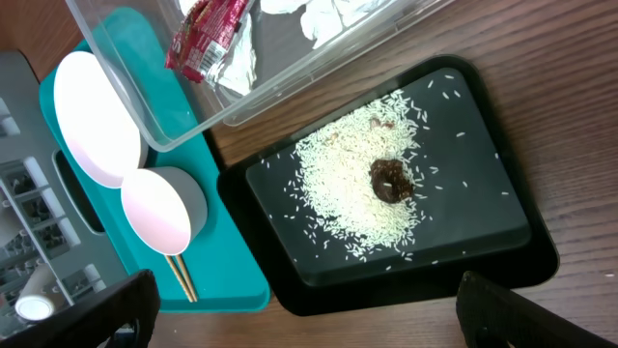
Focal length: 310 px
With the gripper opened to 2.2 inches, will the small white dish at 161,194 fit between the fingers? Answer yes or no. No.
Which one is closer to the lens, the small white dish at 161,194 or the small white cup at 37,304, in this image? The small white dish.
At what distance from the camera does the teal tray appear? About 17.7 inches.
